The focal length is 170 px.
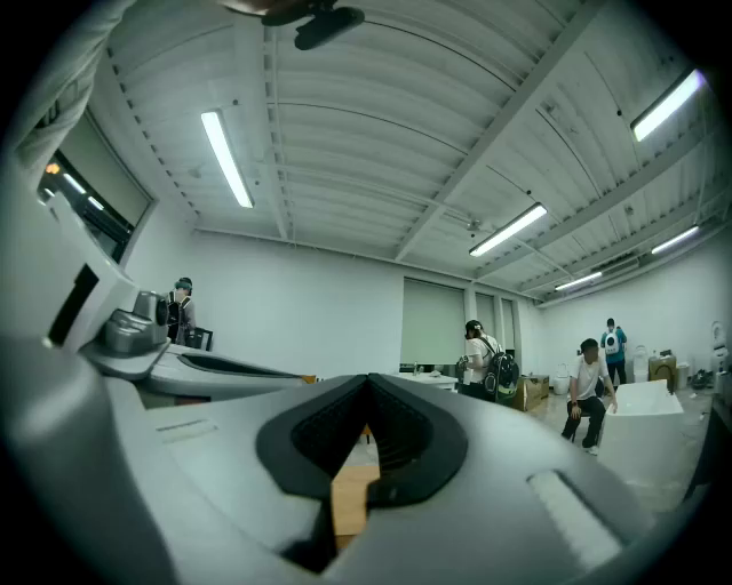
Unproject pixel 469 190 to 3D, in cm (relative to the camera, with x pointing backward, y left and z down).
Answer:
(-155.7, -109.4, -105.9)

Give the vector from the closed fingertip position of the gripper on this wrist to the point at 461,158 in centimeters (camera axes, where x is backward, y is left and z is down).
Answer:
(-114.4, -86.8, -125.4)

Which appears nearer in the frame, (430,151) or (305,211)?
(430,151)

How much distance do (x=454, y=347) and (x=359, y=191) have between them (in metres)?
3.04

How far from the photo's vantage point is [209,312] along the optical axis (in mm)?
2085

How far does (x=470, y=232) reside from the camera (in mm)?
2182

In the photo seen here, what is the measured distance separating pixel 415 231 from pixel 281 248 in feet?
6.98

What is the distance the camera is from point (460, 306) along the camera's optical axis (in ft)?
10.64

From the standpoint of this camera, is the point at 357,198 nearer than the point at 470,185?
No

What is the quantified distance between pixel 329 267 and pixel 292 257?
64.9 centimetres

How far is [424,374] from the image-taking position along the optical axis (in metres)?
2.49

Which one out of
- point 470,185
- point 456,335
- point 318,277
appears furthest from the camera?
point 456,335

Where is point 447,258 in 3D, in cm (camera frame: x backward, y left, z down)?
(-292.8, -143.8, -52.8)

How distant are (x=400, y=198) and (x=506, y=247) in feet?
6.41

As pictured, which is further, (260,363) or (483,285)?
(483,285)

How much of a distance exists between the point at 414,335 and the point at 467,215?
2.00m

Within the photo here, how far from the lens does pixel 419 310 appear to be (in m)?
2.98

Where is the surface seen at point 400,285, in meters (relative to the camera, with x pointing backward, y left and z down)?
(-2.963, -0.569, -0.050)

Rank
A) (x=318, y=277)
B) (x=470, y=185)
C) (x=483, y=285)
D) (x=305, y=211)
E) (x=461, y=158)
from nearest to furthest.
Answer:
(x=461, y=158) < (x=470, y=185) < (x=305, y=211) < (x=318, y=277) < (x=483, y=285)

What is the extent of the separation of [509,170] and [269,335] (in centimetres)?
349.3

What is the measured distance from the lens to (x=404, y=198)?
1.84 m

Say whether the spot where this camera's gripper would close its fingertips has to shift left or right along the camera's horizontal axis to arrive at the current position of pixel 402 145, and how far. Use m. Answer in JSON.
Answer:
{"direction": "right", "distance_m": 0.307}

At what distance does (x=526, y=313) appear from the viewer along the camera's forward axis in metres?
3.39

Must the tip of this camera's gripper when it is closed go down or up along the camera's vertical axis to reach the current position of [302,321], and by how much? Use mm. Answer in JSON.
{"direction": "down", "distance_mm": 439}

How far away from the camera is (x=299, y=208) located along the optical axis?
2.14 metres

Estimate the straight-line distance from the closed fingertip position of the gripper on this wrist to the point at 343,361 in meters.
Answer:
2.48

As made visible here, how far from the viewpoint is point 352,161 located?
1464mm
